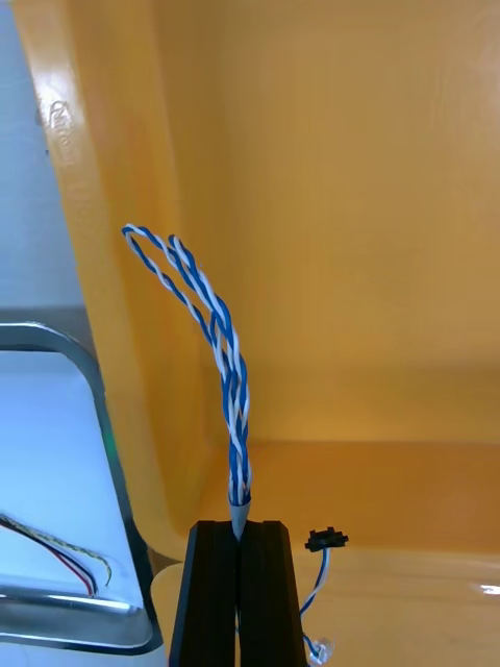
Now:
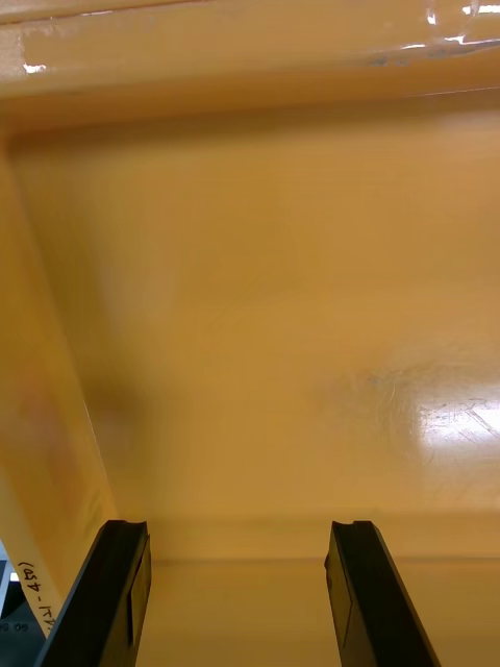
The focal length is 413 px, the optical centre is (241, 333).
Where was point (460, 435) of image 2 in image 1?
out of view
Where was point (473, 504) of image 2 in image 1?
out of view
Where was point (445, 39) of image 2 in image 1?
out of view
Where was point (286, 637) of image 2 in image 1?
out of view
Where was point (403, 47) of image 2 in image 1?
out of view
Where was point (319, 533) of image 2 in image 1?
out of view
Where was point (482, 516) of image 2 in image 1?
out of view
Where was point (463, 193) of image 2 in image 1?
out of view
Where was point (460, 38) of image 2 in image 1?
out of view
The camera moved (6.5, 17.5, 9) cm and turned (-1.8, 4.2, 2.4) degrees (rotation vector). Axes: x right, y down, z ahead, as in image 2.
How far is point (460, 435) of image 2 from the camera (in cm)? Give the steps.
Match in image 1: out of view, so can't triangulate
Estimated depth: about 22.4 cm
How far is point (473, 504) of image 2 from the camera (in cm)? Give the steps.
Match in image 1: out of view, so can't triangulate
Estimated depth: about 24.6 cm
